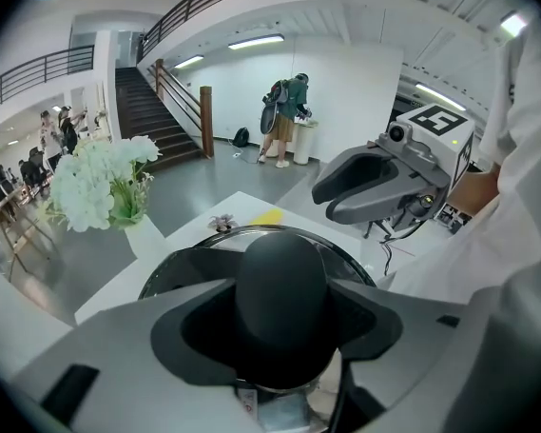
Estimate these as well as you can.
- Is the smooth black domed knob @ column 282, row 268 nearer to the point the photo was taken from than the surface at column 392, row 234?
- Yes.
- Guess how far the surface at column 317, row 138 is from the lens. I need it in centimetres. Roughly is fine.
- 253 cm.
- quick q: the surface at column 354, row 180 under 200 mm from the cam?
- Yes.
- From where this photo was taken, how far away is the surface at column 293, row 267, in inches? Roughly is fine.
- 4 in.
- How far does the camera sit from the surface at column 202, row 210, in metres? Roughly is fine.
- 1.41 m.
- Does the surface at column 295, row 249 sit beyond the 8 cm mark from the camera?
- Yes.
